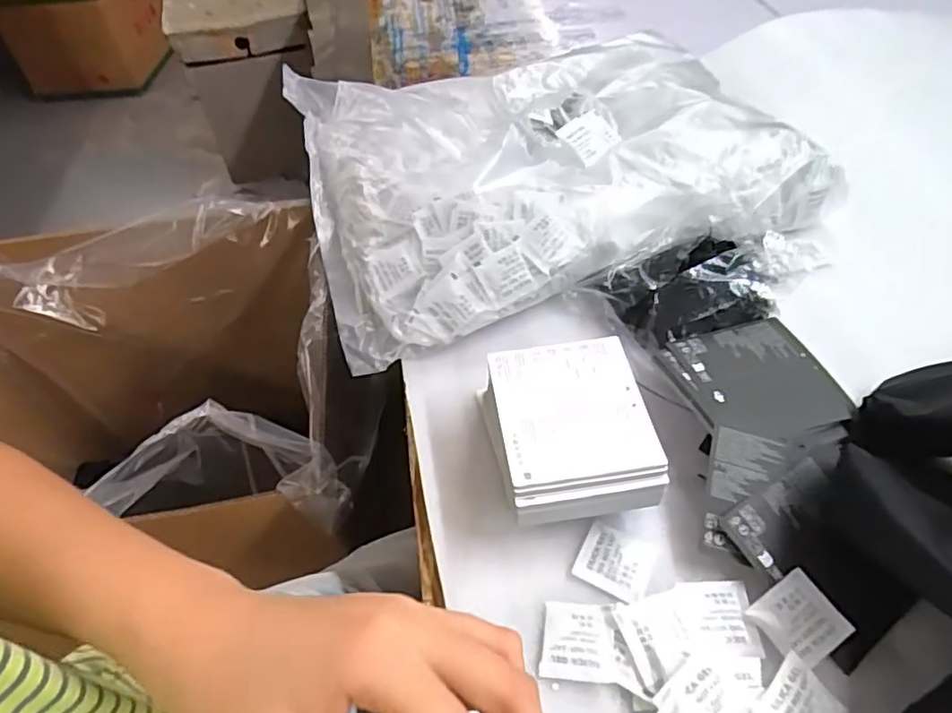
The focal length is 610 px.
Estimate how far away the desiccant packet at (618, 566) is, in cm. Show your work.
Opposite edges: (581, 546), (650, 578)
Real span ≈ 4.7 cm
Span in the image = √((650 - 581)² + (578 - 546)²) = 76 px
Distance from the camera = focal length × real span / span in the image = 610 × 4.7 / 76 = 37.7 cm
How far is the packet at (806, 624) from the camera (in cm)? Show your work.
Opposite edges: (770, 588), (830, 653)
Real span ≈ 4.9 cm
Span in the image = √((830 - 770)² + (653 - 588)²) = 88 px
Distance from the camera = focal length × real span / span in the image = 610 × 4.9 / 88 = 34.0 cm
